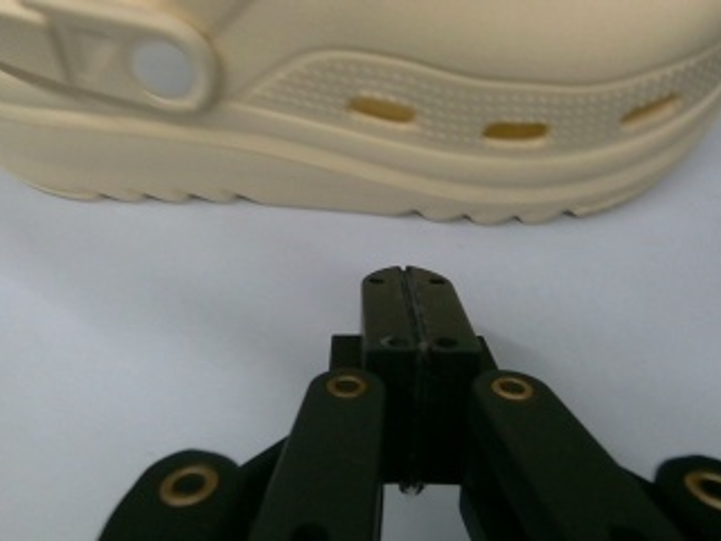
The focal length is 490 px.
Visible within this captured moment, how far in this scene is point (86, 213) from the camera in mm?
162

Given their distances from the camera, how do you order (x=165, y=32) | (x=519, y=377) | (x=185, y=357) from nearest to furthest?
(x=519, y=377), (x=165, y=32), (x=185, y=357)

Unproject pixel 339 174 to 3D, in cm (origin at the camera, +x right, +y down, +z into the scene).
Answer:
(-0.6, -2.8, 14.2)

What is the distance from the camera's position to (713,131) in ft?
0.569

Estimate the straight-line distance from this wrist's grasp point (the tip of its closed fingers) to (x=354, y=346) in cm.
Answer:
2.5

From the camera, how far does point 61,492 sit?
121 millimetres

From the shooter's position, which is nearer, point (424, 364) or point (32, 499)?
point (424, 364)

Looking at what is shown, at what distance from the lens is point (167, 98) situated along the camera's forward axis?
122mm

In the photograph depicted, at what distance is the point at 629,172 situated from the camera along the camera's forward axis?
14.2cm

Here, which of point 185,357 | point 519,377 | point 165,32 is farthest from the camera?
point 185,357

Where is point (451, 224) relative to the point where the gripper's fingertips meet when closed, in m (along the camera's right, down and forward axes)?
(0.022, -0.021, 0.043)

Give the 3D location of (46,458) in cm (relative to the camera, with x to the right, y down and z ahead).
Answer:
(-8.2, 4.9, 12.5)

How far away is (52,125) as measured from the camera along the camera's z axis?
132 millimetres

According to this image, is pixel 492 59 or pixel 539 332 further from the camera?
pixel 539 332

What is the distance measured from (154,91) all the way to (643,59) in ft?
0.397

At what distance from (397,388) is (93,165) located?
12.1 centimetres

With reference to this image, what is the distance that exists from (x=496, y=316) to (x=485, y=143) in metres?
0.048

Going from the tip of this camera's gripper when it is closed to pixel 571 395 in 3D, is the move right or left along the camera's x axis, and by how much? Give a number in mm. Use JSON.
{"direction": "right", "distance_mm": 48}

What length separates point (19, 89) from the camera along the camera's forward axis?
4.95 inches

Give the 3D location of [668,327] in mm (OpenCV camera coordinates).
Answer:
(86, 16, 138)

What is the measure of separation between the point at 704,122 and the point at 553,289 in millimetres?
66

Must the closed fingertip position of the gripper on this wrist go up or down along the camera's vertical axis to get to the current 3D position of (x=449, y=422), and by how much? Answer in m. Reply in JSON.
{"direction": "down", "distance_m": 0.018}

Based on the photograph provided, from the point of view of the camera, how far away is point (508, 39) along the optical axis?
0.114 metres

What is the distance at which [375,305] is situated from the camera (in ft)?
0.301

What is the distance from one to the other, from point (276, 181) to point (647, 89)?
0.103 metres

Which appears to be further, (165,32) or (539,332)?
(539,332)

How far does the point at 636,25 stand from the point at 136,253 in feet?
0.495
